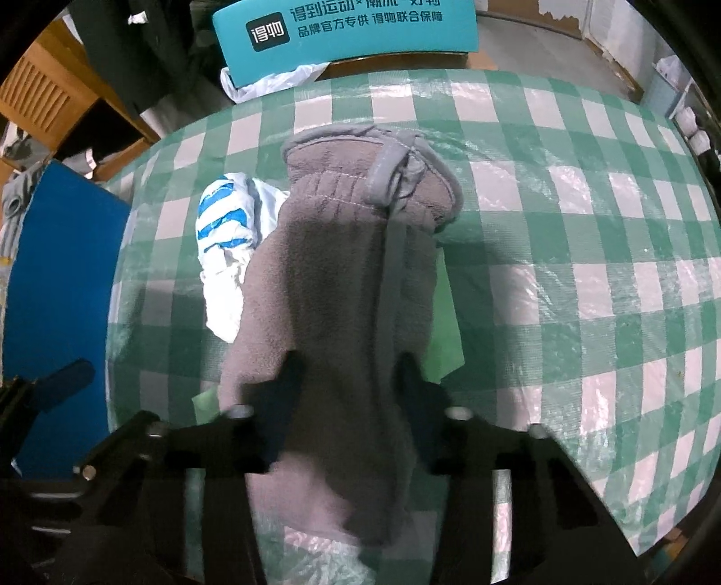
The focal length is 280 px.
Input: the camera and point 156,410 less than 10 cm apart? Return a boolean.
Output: False
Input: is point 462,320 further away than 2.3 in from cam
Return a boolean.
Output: True
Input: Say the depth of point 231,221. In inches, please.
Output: 5.0 in
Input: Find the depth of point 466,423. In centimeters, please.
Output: 6.9 cm
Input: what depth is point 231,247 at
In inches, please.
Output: 5.1 in
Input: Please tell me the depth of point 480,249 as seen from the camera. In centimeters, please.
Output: 14.5 cm
